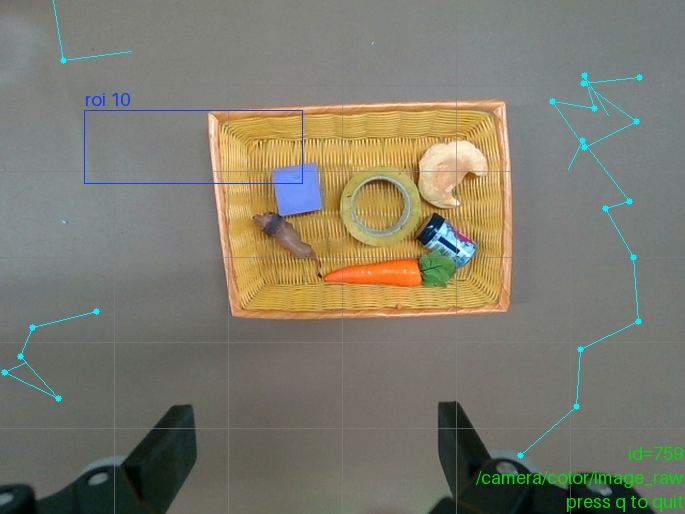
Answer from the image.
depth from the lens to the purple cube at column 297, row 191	55.8 centimeters
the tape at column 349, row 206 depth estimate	57.6 centimeters
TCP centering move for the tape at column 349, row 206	2.1 centimeters to the right and 8.4 centimeters up
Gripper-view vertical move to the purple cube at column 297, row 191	up
